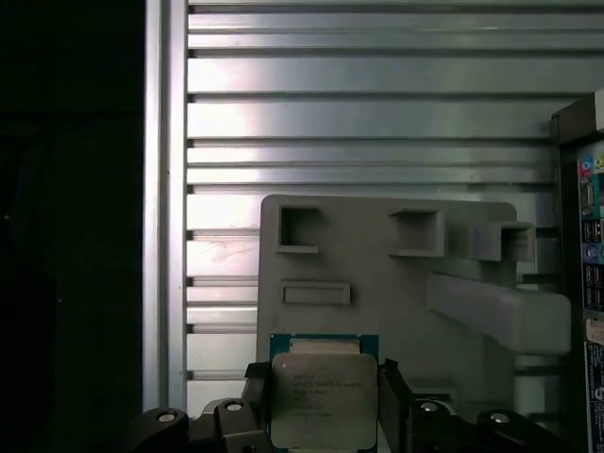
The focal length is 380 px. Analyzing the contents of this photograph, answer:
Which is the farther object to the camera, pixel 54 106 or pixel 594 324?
pixel 54 106

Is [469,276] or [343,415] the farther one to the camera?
[469,276]

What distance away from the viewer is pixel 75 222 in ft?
3.773

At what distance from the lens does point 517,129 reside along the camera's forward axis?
1.066 ft

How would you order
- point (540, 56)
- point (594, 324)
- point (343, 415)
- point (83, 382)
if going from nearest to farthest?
point (343, 415) < point (594, 324) < point (540, 56) < point (83, 382)

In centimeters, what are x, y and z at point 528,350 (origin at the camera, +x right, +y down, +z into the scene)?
(10.8, 5.7, 17.5)

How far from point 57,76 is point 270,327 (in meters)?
1.249

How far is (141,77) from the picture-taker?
1159 millimetres

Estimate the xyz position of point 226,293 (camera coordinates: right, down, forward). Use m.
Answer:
(-0.062, 0.054, 0.321)

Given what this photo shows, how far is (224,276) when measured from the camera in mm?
321

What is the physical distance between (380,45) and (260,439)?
32.8 cm

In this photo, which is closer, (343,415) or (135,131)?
(343,415)

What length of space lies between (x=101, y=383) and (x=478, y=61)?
4.172 feet

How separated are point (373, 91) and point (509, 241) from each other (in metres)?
0.169

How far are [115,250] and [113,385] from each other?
412mm

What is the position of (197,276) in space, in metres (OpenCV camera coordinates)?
(-0.088, 0.039, 0.321)

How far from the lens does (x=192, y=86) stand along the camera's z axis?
12.81 inches

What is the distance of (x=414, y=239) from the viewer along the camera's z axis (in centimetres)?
31.6

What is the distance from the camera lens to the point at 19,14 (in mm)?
1163

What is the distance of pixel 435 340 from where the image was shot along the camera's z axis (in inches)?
12.34

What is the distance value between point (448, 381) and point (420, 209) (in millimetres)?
150

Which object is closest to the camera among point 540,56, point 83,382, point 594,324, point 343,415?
point 343,415

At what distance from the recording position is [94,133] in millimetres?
1155
